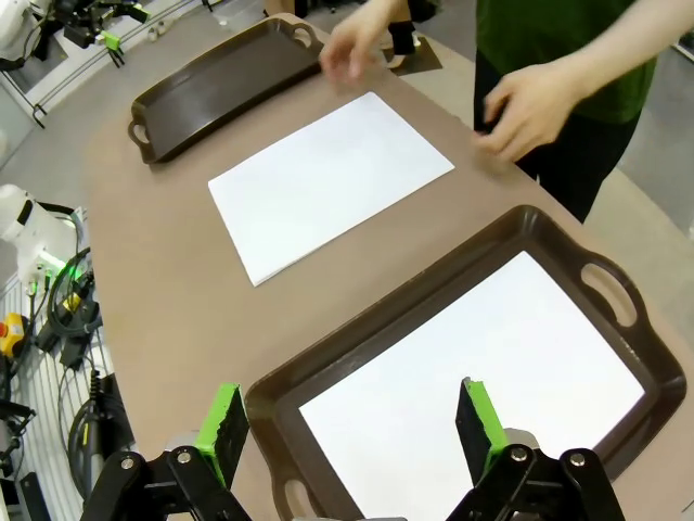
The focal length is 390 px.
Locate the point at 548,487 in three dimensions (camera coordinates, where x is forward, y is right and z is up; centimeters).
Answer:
(7.9, 5.0, -5.4)

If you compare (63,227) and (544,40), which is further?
(63,227)

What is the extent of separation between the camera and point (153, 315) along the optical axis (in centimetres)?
48.4

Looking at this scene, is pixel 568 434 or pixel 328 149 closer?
pixel 568 434

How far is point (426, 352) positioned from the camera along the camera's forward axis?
379 millimetres

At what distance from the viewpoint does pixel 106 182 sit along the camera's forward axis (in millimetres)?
654

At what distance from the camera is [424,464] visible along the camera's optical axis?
1.079 feet

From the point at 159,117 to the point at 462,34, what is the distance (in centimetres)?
206.3

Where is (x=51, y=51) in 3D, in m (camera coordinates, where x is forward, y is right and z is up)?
(2.888, -3.254, 2.418)

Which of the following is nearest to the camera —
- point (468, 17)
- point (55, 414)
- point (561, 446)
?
point (561, 446)

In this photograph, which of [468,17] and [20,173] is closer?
[468,17]

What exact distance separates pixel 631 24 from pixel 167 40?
4134mm

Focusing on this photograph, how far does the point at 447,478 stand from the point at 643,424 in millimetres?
206

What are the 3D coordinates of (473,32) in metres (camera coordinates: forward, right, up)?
(2.023, 0.774, 1.484)

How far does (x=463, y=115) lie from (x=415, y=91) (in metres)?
1.252

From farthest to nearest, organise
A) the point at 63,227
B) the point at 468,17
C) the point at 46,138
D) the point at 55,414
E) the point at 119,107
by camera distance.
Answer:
the point at 46,138 → the point at 119,107 → the point at 468,17 → the point at 63,227 → the point at 55,414

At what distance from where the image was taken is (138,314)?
490 millimetres

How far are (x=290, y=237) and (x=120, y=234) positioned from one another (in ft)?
1.037

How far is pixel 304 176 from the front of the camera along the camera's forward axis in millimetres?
531

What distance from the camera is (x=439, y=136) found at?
1.693 ft

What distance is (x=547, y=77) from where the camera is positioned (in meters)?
0.352

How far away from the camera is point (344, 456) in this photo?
348 millimetres

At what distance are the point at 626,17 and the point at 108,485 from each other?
1.877ft
